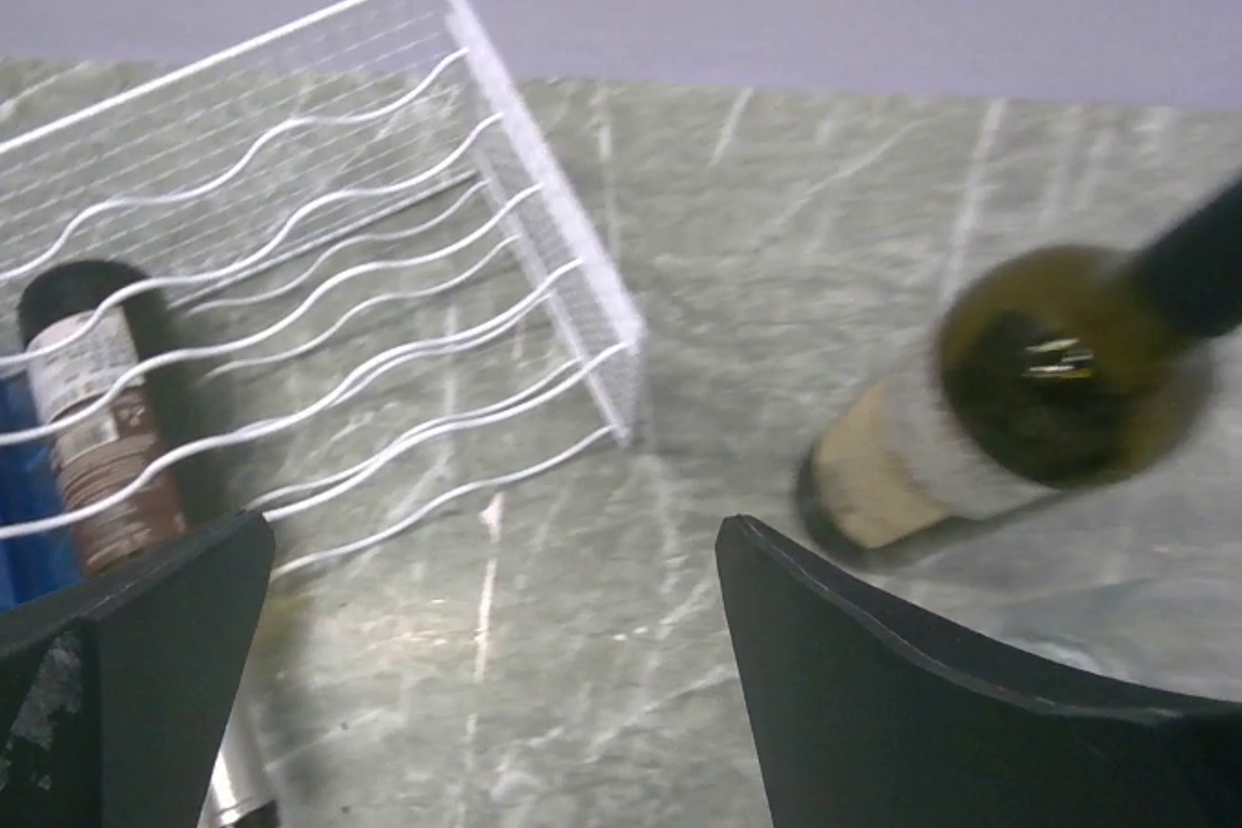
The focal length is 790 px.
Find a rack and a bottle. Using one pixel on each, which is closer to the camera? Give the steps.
Rack: pixel (248, 137), depth ~ 51.1 cm
Bottle: pixel (1042, 396), depth ~ 21.9 cm
Compare the depths: 21.9 < 51.1
Answer: bottle
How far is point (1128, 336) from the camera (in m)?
0.20
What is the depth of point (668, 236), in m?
0.47
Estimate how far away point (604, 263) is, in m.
0.33
